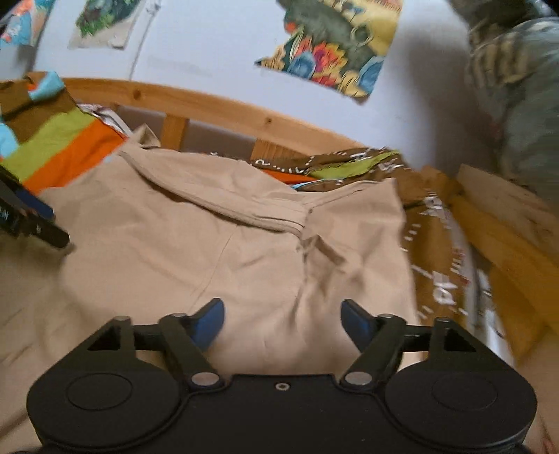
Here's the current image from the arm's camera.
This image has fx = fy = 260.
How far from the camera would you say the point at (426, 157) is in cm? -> 46.7 cm.
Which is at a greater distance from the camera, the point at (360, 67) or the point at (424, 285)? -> The point at (360, 67).
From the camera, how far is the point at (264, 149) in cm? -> 42.7 cm.
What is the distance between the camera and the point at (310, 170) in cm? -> 38.0 cm.
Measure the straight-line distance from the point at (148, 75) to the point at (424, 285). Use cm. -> 63.1 cm.
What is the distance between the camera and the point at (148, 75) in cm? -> 43.1 cm.
